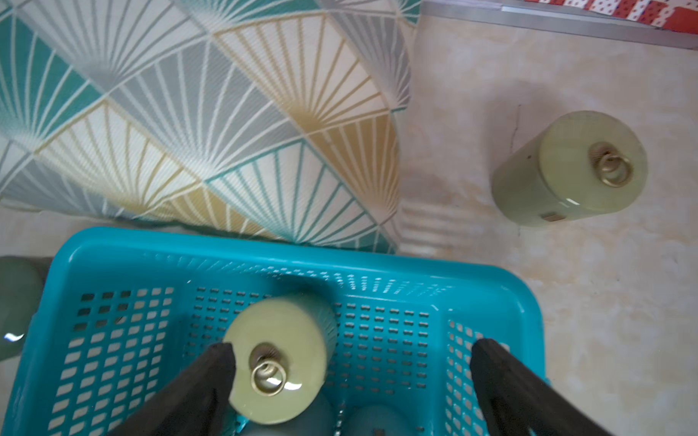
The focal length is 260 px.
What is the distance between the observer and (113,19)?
15.3 centimetres

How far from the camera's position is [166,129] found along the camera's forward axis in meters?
0.159

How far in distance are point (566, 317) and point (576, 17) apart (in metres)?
0.359

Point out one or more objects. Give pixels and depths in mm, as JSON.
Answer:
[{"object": "pale green canister", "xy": [572, 168], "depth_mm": 201}]

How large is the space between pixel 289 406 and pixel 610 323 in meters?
0.318

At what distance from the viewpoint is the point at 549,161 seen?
0.674 feet

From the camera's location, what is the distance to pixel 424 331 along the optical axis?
267 mm

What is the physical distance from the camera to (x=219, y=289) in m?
0.286

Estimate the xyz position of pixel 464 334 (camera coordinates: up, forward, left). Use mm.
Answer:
(-94, 224, -100)

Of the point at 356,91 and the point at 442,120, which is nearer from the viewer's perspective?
the point at 356,91

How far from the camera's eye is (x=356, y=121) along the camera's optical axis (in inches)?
7.16

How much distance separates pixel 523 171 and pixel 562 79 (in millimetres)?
187

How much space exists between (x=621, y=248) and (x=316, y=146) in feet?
1.106

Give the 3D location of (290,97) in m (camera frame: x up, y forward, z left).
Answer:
(0.071, 0.161, 0.037)

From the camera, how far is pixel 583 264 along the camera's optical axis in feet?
0.893

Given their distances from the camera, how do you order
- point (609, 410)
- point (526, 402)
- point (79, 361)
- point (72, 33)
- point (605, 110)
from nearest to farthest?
point (526, 402) → point (72, 33) → point (79, 361) → point (609, 410) → point (605, 110)

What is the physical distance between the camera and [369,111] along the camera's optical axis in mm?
190

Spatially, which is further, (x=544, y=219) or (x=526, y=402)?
(x=544, y=219)
